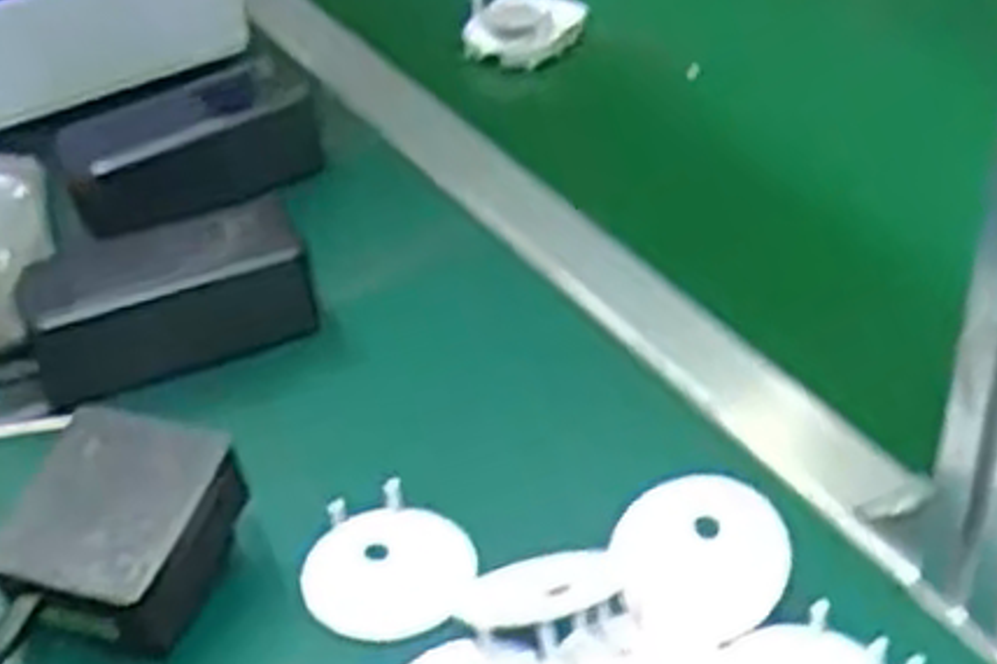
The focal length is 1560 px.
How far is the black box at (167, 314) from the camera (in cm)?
69.8
